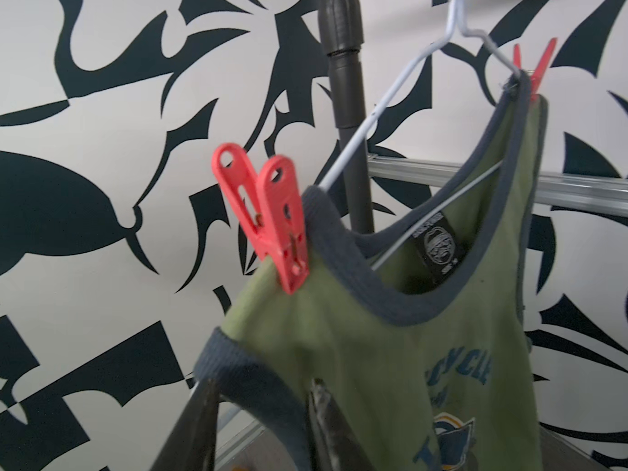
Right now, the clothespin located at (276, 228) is 5 cm from the gripper tips.
